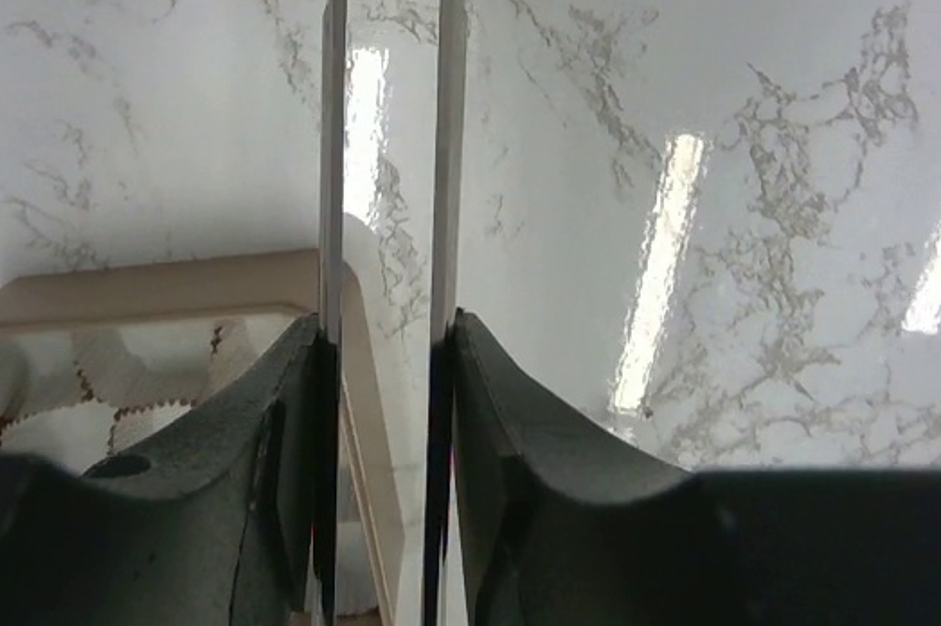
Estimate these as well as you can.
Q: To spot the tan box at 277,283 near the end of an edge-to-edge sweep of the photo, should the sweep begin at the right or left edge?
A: Right.
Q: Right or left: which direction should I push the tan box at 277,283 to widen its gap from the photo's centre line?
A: Left.
